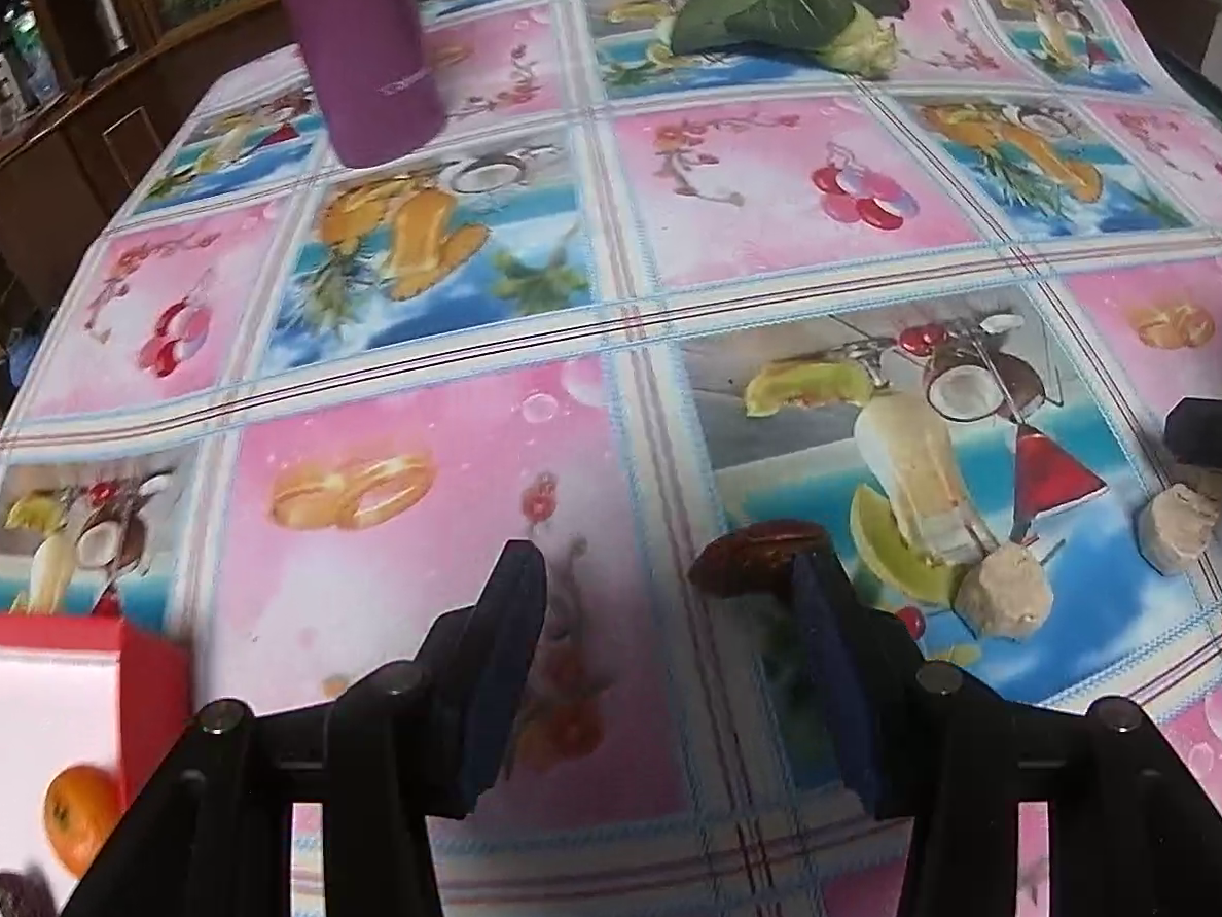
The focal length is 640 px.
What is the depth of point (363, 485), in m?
0.162
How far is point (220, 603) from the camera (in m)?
0.139
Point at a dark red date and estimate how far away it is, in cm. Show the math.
Location: (759, 569)
Edge pixels: (759, 522), (759, 594)
Size in the image = 594 - 522 = 72 px
Real size ~ 1.6 cm
Distance = focal length * real size / size in the image = 640 * 1.6 / 72 = 14.2 cm
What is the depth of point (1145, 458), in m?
0.152
